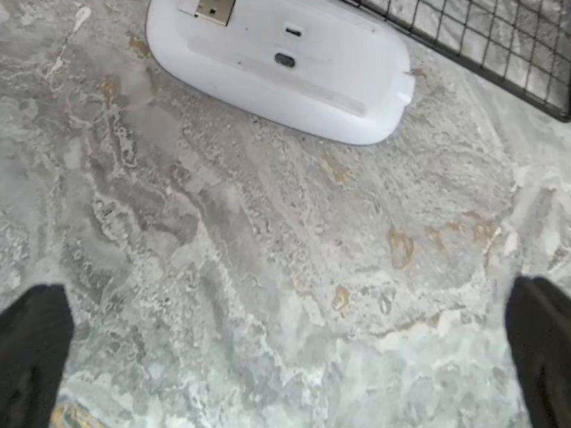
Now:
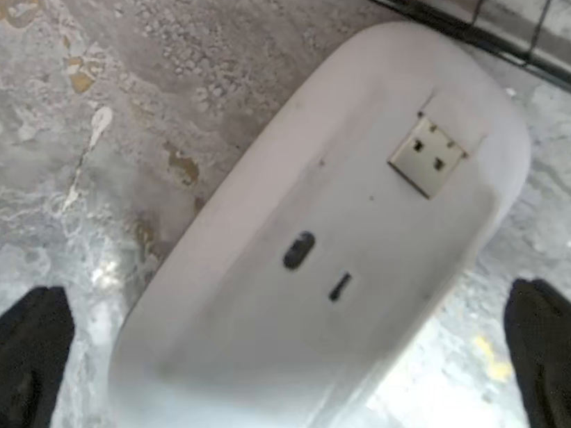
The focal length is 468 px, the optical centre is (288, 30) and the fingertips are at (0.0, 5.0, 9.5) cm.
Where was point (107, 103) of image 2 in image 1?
[87, 4]
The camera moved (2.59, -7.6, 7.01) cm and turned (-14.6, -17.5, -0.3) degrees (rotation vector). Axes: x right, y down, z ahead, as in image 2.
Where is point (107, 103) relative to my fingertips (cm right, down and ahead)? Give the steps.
In image 1: (87, 4)
Lens distortion: small
Corrected for the turn = (87, 4) rotated by (14.6, 17.5, 0.3) degrees = (237, -115)
Shift in y = -115 - 103 = -218 px
Pixels from centre = -115 - 30 = -145 px
Depth = (focal length * move down - pixels from centre * move ahead) / shift = (468 * (-7.6) - (-145) * 7.01) / (-218) = (-3556.8 - (-1016.45)) / (-218) = -2540.35 / (-218) = 11.7 cm
Right of the camera = (x - centre x) * depth / focal length = (107 - 288) * 11.7 / 468 = -4.5 cm
Down from the camera = (y - centre y) * depth / focal length = (103 - 30) * 11.7 / 468 = 1.8 cm
From the fingertips = (right, down, depth) - fingertips = (-4.5, 1.8, 11.7) - (0.0, 5.0, 9.5) = (-4.5, -3.2, 2.2) cm
Between the fingers? no
